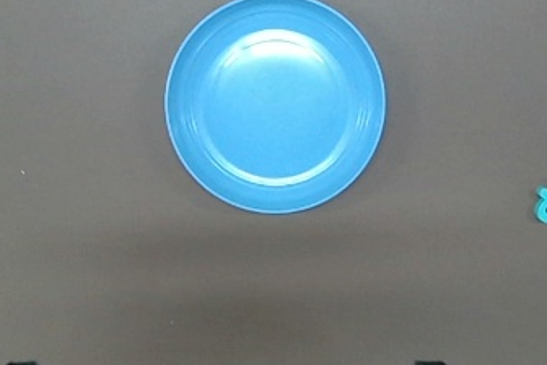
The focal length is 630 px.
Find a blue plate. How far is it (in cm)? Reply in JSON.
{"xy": [275, 103], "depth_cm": 58.2}
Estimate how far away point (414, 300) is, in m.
0.603
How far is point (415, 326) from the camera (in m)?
0.605
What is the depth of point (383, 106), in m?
0.560
